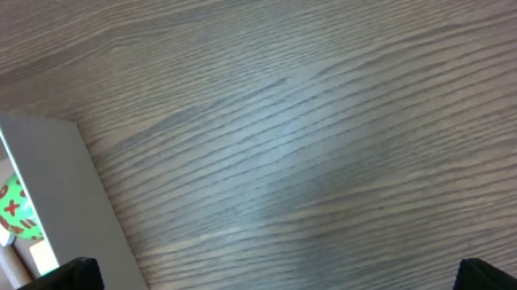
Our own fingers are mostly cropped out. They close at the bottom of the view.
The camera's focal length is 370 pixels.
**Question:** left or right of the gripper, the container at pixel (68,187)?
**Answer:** Hmm, left.

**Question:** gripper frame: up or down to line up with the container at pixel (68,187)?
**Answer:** Move down.

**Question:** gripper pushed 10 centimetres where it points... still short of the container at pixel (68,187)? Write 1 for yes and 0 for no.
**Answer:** 1

